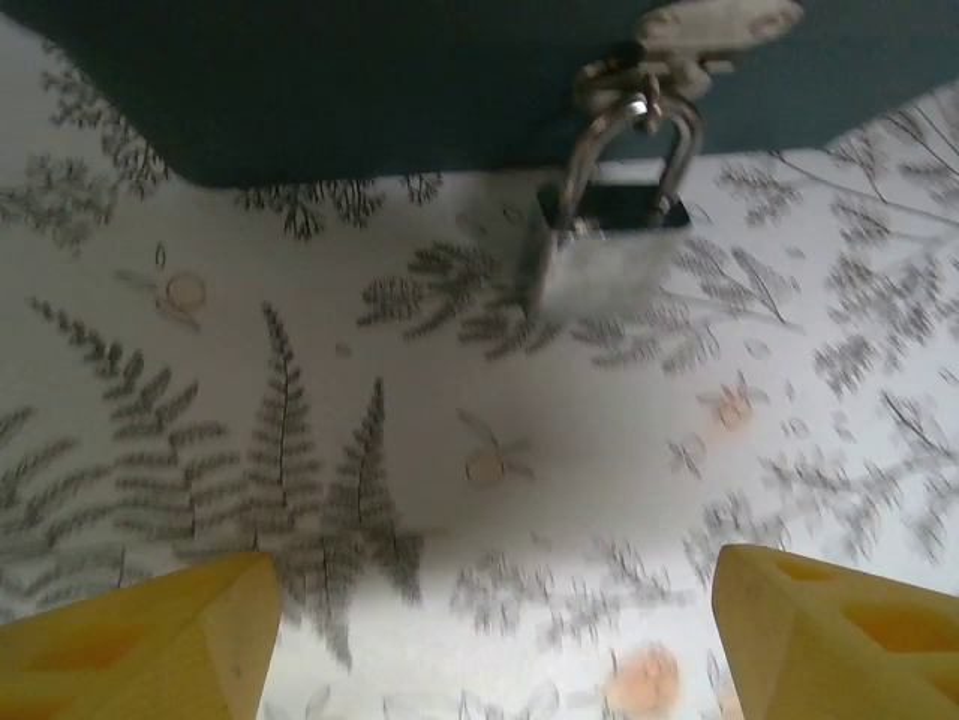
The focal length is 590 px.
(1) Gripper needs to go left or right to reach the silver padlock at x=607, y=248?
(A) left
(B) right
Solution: B
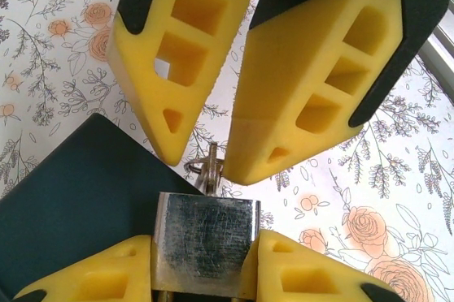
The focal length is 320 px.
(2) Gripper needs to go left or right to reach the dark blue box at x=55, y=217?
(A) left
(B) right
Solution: A
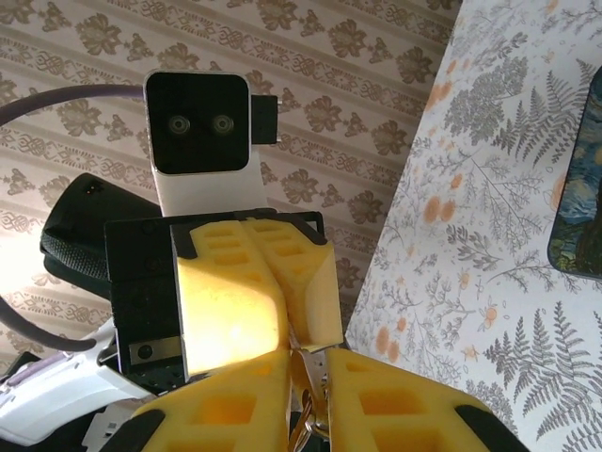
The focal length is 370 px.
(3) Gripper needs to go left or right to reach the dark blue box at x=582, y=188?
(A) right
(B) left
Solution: A
